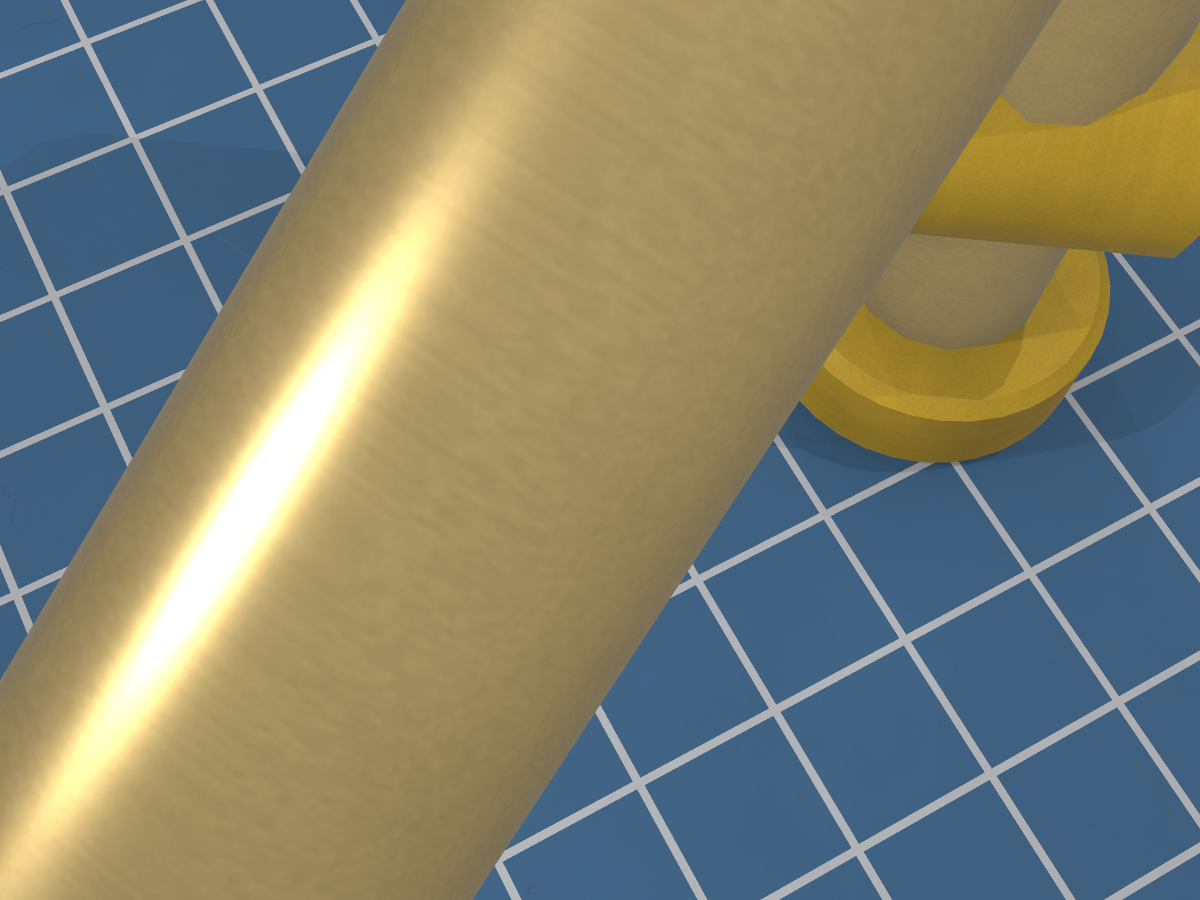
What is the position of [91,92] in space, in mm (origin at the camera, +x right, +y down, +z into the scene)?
(-157, -110, 481)

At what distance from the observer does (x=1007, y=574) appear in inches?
16.73

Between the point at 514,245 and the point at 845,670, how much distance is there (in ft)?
0.985

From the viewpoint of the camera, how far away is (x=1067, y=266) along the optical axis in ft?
1.392

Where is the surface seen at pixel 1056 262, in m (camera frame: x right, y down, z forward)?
(0.113, -0.046, 0.386)

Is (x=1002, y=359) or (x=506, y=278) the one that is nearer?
(x=506, y=278)

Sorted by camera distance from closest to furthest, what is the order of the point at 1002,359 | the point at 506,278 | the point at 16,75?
the point at 506,278 → the point at 1002,359 → the point at 16,75

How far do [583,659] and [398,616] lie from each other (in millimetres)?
19

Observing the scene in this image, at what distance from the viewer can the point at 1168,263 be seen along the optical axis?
0.467 metres

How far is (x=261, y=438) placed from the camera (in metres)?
0.138

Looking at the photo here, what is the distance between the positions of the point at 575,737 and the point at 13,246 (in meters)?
0.358

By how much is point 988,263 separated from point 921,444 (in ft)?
0.220

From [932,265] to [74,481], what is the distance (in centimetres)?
23.7

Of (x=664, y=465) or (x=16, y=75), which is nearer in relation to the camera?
(x=664, y=465)

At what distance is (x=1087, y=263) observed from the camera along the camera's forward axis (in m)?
0.425

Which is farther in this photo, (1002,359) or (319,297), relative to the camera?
(1002,359)

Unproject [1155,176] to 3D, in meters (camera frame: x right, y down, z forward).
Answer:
(0.116, -0.057, 0.327)

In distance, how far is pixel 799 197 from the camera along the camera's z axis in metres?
0.134

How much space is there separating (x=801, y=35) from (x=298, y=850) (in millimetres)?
83

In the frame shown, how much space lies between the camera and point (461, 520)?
5.31 inches

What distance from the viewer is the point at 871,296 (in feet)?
1.350

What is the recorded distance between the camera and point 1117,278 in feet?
1.522

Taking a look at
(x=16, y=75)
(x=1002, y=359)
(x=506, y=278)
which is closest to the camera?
(x=506, y=278)
